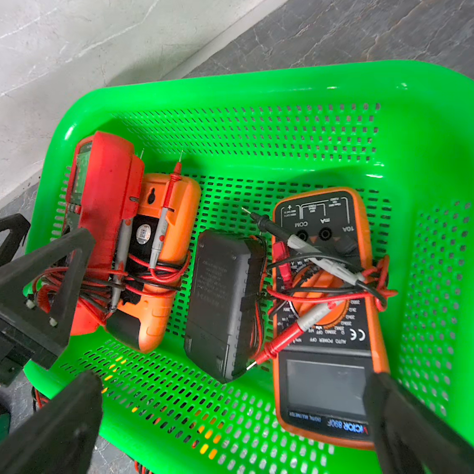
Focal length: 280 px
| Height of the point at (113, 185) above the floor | 0.091 m |
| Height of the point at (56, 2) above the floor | 0.126 m |
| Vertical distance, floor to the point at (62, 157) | 0.090 m |
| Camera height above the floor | 0.269 m |
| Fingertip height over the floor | 0.176 m |
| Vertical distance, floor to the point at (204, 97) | 0.094 m |
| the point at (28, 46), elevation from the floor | 0.116 m |
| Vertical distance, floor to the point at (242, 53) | 0.000 m |
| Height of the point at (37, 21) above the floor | 0.125 m |
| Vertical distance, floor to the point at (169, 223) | 0.046 m |
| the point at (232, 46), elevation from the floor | 0.000 m |
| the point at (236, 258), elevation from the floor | 0.054 m |
